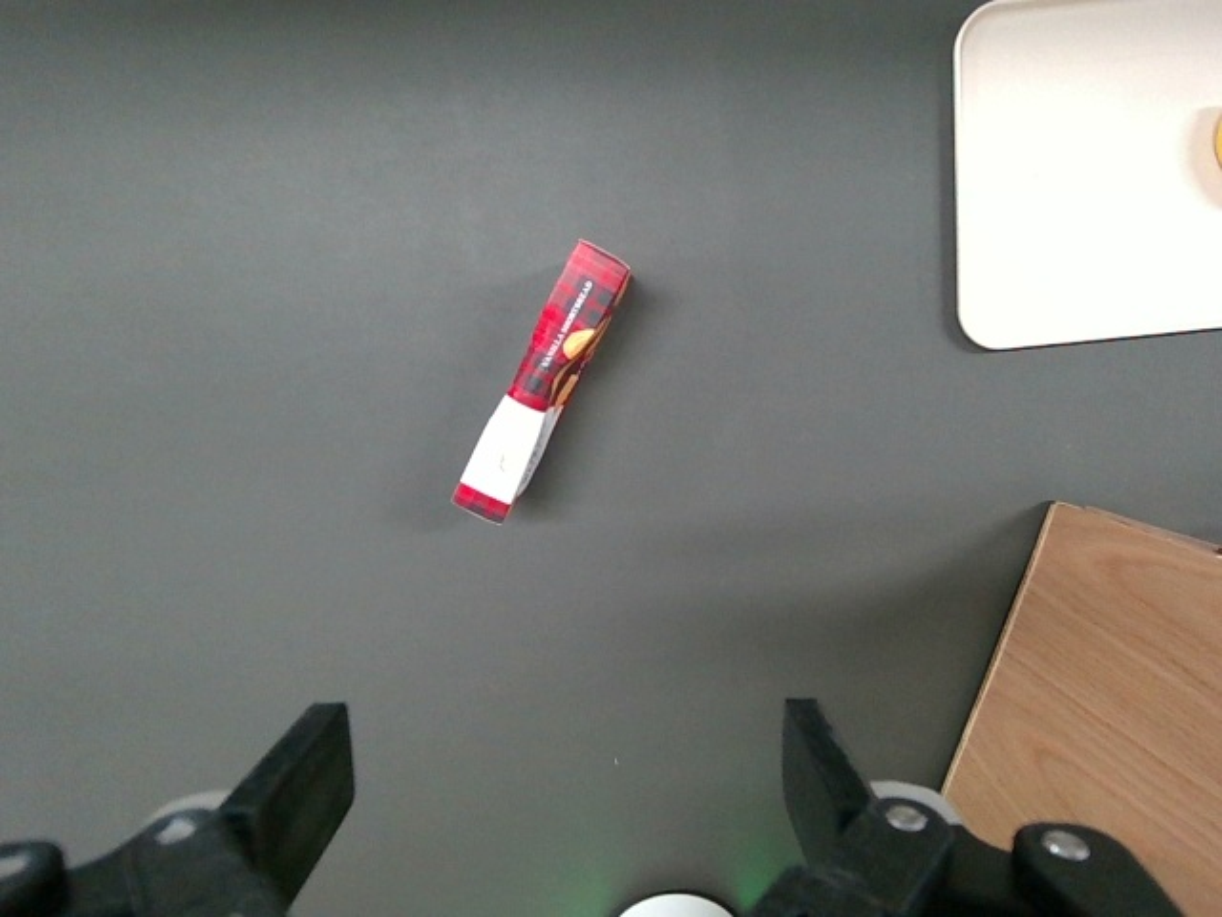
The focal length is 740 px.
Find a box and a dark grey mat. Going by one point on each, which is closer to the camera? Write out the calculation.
Box: pixel (547, 381), depth ≈ 52.0 cm
Dark grey mat: pixel (231, 287), depth ≈ 61.2 cm
Depths: 52.0 < 61.2
Closer: box
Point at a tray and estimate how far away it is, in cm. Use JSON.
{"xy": [1068, 228], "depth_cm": 60.1}
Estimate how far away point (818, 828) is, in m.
0.12
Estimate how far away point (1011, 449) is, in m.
0.64
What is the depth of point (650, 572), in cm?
65.5
